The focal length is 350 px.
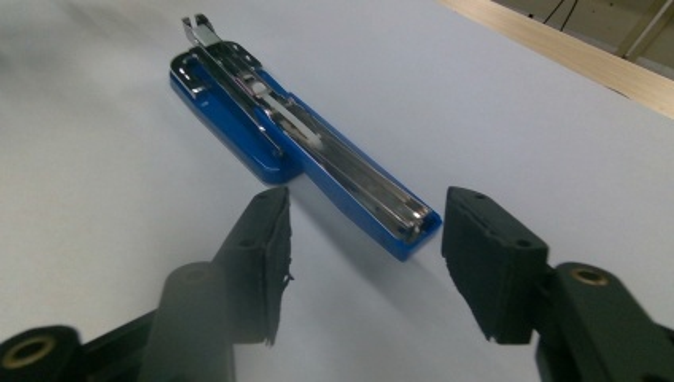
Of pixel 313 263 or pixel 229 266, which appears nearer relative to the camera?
pixel 229 266

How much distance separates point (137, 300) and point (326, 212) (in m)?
0.10

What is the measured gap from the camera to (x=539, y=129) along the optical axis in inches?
9.18

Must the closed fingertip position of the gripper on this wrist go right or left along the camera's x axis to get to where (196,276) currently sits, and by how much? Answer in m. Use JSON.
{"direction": "left", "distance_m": 0.036}

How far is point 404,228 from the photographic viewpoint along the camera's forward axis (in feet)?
0.46

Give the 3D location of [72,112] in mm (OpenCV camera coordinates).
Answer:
(-175, -52, 227)

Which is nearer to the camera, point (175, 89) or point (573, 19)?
point (175, 89)

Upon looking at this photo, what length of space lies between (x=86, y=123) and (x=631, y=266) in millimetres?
324

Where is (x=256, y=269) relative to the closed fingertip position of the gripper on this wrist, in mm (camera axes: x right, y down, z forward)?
(-25, 10, -42)

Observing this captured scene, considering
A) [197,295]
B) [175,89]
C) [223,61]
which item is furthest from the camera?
[175,89]

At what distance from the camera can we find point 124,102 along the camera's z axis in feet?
0.77

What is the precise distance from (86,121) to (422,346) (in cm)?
23.9

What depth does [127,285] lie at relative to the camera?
0.520 feet

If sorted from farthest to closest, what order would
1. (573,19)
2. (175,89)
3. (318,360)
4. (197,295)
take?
(573,19) > (175,89) > (318,360) > (197,295)

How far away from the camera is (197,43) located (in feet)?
0.73

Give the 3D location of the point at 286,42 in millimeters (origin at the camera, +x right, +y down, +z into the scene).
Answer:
(-41, -123, 287)

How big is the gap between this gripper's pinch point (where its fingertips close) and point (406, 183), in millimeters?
94

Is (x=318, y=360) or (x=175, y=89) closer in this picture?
(x=318, y=360)

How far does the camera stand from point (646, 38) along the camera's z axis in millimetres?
1088

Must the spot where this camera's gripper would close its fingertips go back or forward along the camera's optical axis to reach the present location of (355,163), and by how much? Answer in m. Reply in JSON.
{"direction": "forward", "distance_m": 0.050}

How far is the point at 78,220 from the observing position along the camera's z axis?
17.8cm

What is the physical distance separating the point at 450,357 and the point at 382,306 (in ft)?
0.11

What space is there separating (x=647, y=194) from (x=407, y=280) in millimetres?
159

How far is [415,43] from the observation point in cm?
29.3

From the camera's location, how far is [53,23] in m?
0.29

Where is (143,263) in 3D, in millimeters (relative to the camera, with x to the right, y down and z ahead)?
(-93, 35, 165)

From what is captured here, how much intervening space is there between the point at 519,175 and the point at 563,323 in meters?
0.17
